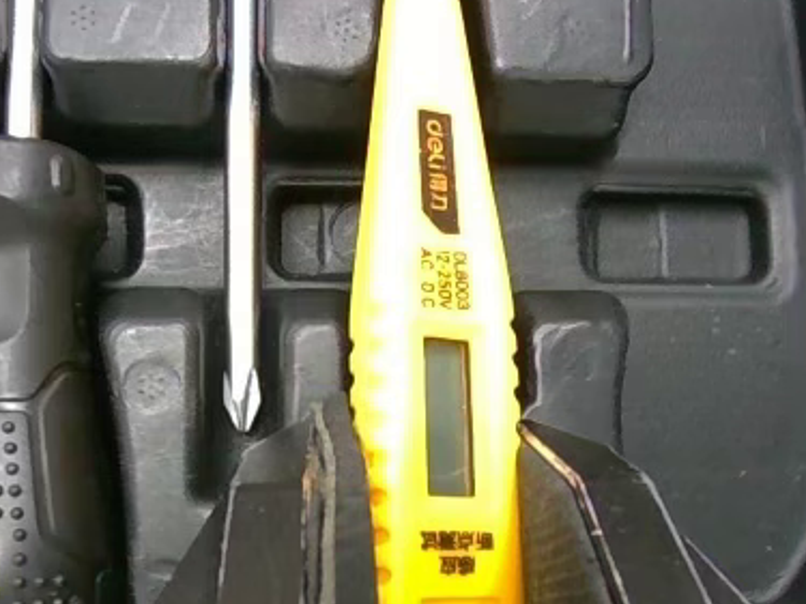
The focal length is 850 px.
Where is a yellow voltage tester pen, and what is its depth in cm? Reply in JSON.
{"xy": [435, 377], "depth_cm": 9.2}
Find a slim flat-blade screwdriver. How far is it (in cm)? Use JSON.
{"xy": [248, 340], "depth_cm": 10.9}
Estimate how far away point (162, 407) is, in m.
0.10
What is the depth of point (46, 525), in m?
0.10
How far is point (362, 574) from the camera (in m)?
0.07
